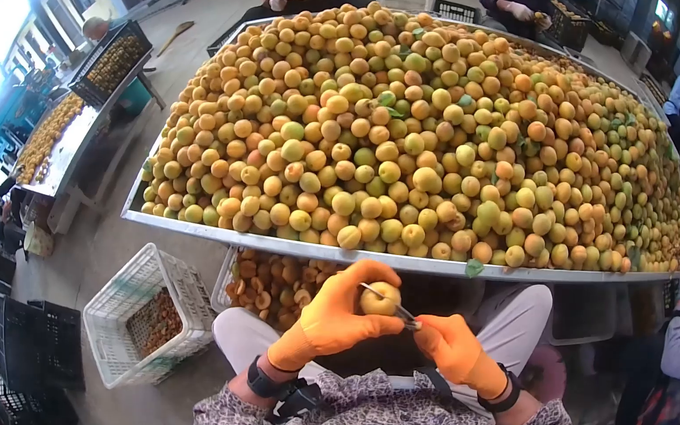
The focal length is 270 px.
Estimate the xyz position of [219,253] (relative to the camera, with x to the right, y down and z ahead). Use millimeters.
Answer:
(-476, 163, 994)

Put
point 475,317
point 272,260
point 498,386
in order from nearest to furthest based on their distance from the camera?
point 498,386 < point 475,317 < point 272,260

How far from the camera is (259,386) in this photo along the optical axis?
0.27 meters

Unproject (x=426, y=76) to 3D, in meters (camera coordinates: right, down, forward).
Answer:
(0.222, -0.344, 0.599)

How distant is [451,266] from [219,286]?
0.58 m

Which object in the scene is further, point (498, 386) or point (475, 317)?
point (475, 317)

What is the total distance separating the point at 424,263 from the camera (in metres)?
0.47

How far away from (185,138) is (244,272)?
39.0cm

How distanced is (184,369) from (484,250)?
42.56 inches

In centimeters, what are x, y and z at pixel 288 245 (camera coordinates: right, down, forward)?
(-9.7, 6.3, 50.7)

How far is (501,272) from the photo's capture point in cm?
44.6

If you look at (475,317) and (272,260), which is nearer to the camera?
(475,317)

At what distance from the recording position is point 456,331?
0.27 meters

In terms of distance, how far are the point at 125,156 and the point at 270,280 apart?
130.5 centimetres

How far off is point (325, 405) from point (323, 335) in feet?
0.58

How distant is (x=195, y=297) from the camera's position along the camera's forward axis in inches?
31.73

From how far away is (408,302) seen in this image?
881 millimetres

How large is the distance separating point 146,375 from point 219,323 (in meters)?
0.57

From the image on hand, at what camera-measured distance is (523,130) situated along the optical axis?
48.1 cm

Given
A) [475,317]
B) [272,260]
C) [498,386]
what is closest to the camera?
[498,386]

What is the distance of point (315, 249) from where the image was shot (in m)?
0.50

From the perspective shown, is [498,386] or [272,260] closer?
[498,386]

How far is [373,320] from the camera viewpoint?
0.25 metres
